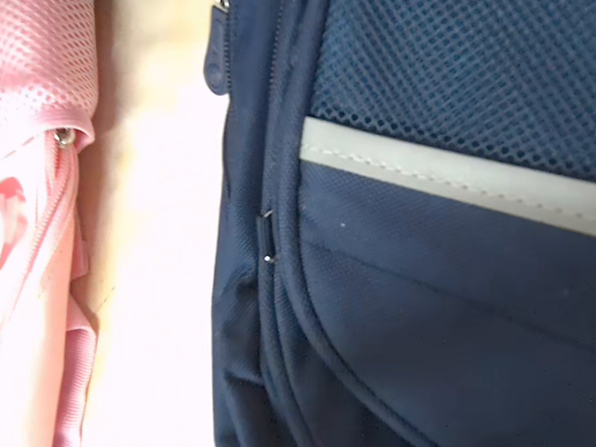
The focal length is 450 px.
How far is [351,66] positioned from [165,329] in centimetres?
12.7

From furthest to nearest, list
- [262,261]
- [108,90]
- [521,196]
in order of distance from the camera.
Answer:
[108,90], [262,261], [521,196]

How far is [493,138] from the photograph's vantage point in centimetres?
9.4

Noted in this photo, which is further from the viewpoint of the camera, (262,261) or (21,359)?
(21,359)

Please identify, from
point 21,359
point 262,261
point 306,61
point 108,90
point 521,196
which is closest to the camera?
point 521,196

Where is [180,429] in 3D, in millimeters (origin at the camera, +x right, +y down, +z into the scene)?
(-46, 75, 176)

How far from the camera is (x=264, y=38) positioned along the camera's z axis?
131mm

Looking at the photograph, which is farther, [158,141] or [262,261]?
[158,141]

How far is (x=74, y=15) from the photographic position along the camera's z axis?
0.670ft

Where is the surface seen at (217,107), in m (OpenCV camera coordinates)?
(-0.033, -0.044, 0.191)

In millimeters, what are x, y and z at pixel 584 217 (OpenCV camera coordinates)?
(56, -1, 87)

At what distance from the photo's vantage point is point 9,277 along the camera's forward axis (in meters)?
0.19

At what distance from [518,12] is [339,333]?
0.08 metres

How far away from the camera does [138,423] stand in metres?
0.19

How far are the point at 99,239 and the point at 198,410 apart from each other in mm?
88

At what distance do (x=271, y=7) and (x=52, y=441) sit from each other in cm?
18.6

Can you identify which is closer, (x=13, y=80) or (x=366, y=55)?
(x=366, y=55)

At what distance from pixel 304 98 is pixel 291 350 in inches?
2.41

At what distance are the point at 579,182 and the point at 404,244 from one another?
0.121 feet

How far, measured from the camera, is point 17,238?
190 millimetres

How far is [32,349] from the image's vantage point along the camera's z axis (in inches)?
7.30

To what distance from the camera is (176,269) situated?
0.19m

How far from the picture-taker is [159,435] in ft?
0.59
